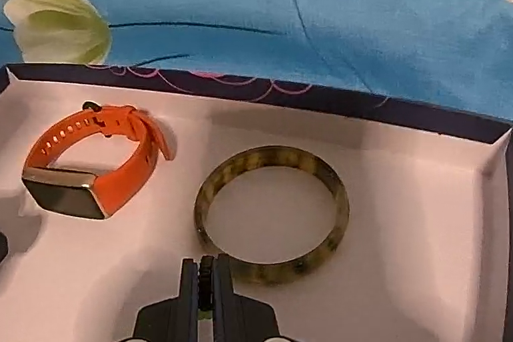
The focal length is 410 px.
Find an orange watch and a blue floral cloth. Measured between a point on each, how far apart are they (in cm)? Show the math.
Orange watch: at (66, 191), depth ≈ 17.1 cm
Blue floral cloth: at (500, 53), depth ≈ 16.6 cm
Offset in the image plane ≈ 22.7 cm
Depth offset = 17.1 − 16.6 = 0.5 cm
Total distance = √(offset in the image plane² + depth offset²) = √(22.7² + 0.5²) = 22.7 cm
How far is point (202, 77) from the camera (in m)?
0.189
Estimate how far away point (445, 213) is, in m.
0.143
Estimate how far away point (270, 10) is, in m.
0.220
